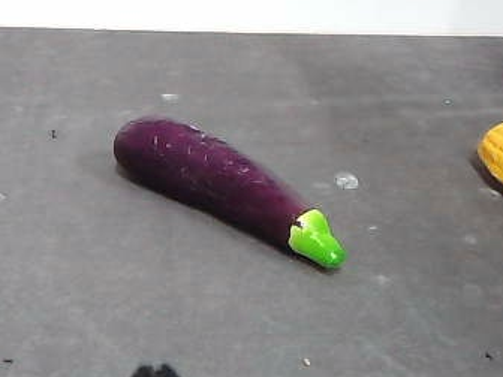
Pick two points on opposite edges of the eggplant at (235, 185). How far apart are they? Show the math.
True size ≈ 3.9 cm
Edges: (220, 219), (248, 159)
Size in the image = √((248 − 220)² + (219 − 159)²) = 66 px
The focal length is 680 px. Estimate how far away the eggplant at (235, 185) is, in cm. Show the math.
Distance = focal length × true size / size in the image = 680 × 3.9 / 66 = 40.2 cm
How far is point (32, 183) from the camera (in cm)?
43.5
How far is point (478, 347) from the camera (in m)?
0.318
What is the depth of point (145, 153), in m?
0.419
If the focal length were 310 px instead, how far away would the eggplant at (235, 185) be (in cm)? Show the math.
Distance = focal length × true size / size in the image = 310 × 3.9 / 66 = 18.3 cm
